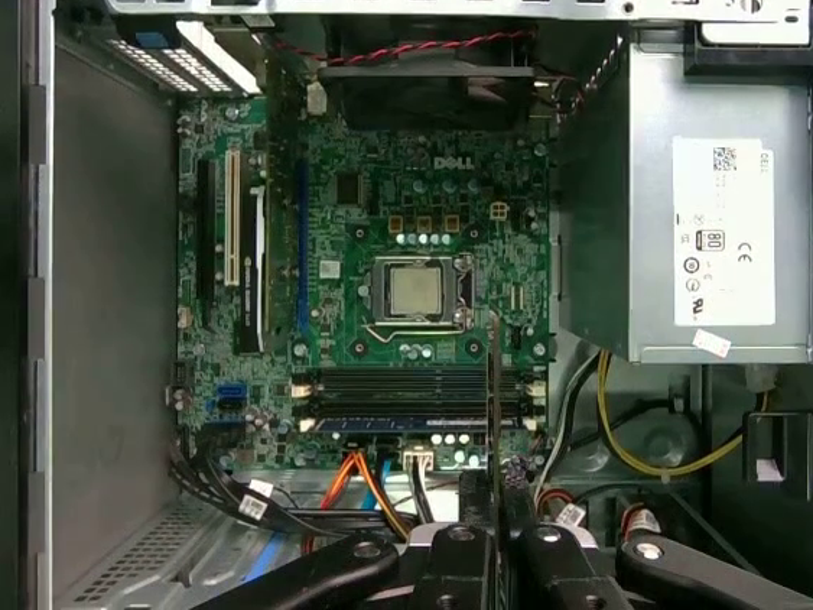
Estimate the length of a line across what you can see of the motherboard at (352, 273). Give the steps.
Real size ≈ 24.3 cm
Opposite edges: (179, 273), (549, 273)
Size in pixels = 549 - 179 = 370 px
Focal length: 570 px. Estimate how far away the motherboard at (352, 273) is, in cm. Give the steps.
Depth = focal length × real size / size in pixels = 570 × 24.3 / 370 = 37.4 cm
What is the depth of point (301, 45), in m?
0.247
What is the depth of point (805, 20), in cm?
22.7
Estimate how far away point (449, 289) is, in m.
0.372
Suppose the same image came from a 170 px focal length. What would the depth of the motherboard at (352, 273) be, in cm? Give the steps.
Depth = focal length × real size / size in pixels = 170 × 24.3 / 370 = 11.2 cm
